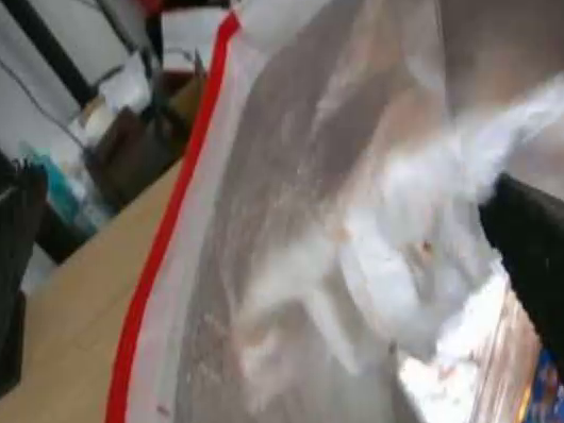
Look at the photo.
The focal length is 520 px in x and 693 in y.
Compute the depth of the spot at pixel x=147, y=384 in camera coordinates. 7.2 inches
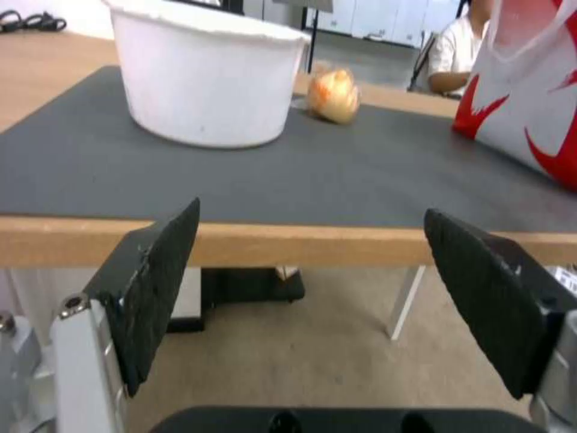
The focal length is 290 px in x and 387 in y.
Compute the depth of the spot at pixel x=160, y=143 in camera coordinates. 12.5 inches
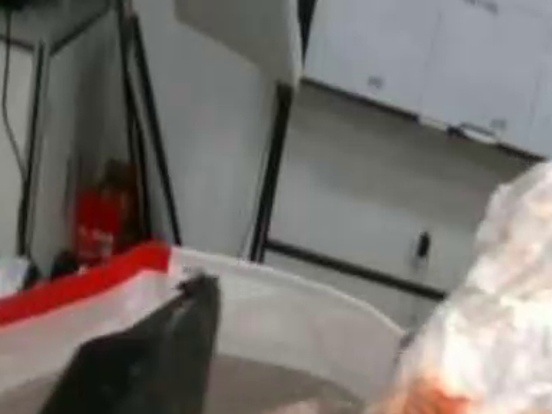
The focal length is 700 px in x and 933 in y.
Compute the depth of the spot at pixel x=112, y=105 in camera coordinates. 115.2 inches
